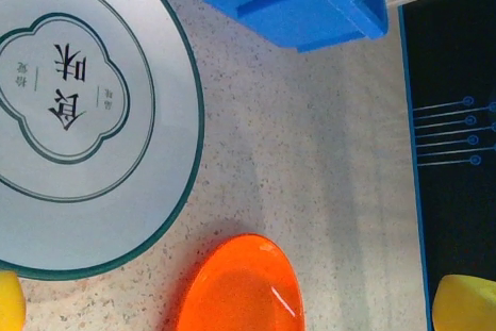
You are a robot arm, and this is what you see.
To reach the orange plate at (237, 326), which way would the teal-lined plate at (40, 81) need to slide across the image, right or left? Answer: right
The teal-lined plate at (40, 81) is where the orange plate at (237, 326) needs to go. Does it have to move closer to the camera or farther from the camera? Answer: closer
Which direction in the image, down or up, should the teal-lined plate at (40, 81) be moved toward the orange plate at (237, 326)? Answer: down
